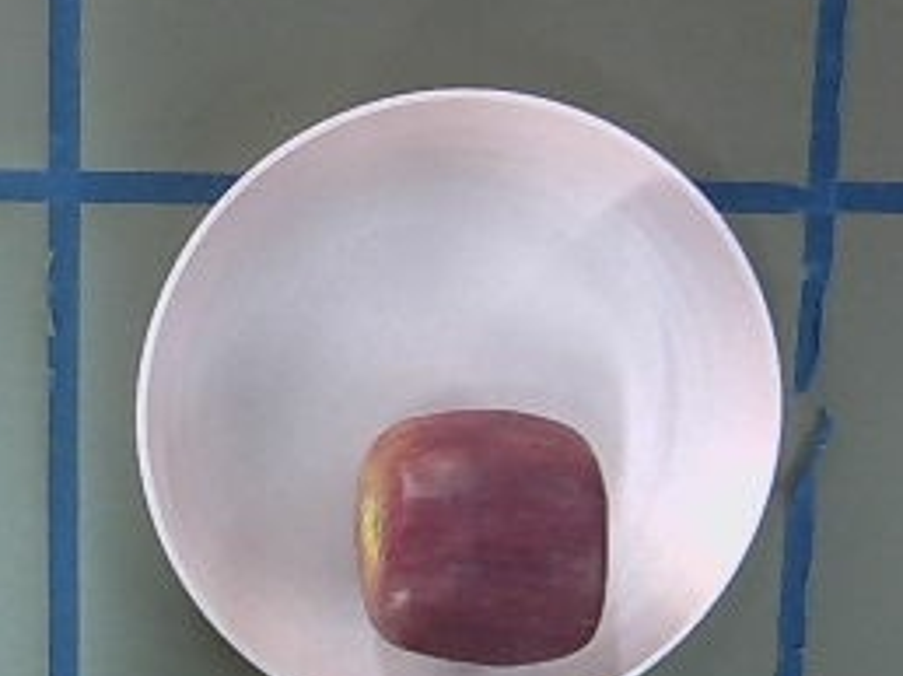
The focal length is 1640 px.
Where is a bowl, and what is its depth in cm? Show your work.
Location: (439, 253)
Edge pixels: (138, 413), (782, 413)
Apparent size = 782 - 138 = 644 px
Real size ≈ 19.5 cm
Depth = focal length × real size / apparent size = 1640 × 19.5 / 644 = 49.7 cm
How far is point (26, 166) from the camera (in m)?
0.498
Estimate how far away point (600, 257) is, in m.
0.506
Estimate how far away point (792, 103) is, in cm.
51.1
